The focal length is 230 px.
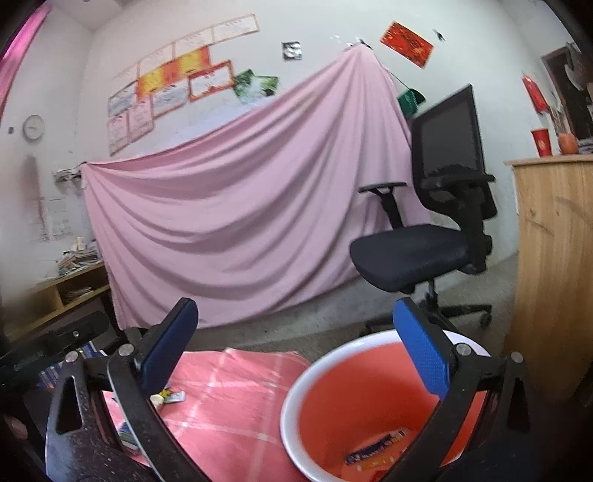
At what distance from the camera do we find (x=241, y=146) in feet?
3.32

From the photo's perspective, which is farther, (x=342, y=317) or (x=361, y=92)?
(x=342, y=317)

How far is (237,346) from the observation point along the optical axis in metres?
1.21

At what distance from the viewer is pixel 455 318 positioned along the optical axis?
83.2 centimetres

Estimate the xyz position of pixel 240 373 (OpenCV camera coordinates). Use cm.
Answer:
(-8.3, 22.3, 31.3)

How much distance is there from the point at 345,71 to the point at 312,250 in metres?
0.97

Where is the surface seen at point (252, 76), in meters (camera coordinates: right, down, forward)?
(-0.217, -0.870, 1.006)

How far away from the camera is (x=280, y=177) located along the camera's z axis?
3.349 feet

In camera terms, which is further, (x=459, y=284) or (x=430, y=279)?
(x=459, y=284)

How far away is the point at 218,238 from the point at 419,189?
3.120ft

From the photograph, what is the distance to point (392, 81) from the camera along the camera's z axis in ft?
3.05

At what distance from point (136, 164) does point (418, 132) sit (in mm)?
1436

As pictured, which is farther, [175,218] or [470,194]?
[175,218]

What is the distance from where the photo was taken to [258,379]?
0.972ft

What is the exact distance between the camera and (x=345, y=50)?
3.171ft

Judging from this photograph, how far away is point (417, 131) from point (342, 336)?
3.491ft

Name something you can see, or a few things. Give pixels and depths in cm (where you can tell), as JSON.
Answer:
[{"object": "flat blue-and-orange wrapper", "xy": [378, 448]}, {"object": "wooden counter", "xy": [556, 259]}, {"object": "red bucket", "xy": [296, 393], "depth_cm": 25.9}]

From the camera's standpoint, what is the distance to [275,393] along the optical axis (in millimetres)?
264
